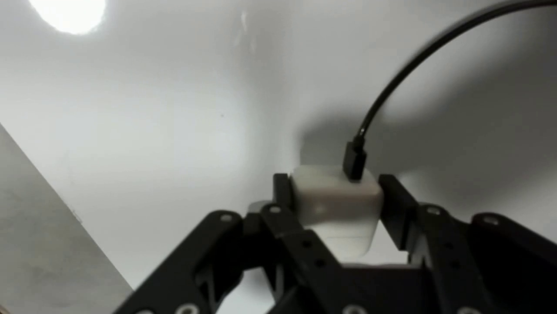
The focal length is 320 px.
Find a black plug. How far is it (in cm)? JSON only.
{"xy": [354, 154], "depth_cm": 14.9}
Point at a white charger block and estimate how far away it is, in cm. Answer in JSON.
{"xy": [339, 204], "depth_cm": 14.3}
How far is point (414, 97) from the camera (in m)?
0.178
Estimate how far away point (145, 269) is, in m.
0.239
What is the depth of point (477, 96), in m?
0.179
